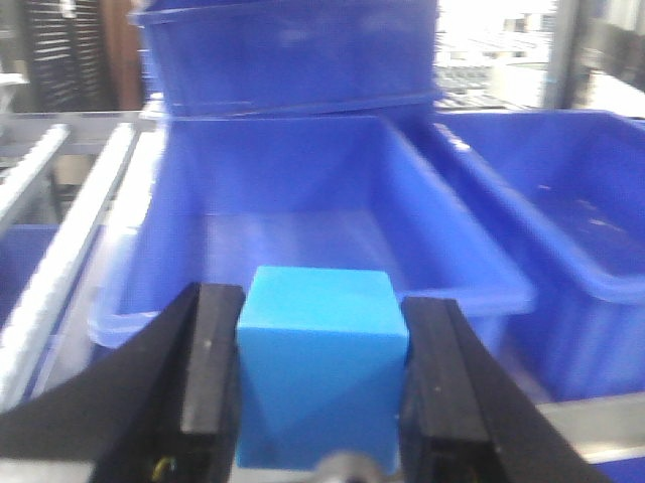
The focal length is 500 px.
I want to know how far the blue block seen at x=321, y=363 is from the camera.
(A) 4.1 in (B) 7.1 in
A
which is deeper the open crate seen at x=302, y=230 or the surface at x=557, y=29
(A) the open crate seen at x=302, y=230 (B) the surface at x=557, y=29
B
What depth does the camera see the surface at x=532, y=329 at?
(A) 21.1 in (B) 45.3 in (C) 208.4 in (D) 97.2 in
A
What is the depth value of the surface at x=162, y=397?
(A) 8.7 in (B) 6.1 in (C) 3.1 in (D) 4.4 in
C
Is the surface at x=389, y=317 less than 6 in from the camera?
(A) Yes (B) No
A
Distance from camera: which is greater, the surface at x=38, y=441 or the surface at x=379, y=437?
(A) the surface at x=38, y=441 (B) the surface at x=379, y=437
B
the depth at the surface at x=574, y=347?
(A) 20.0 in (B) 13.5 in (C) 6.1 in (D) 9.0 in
A
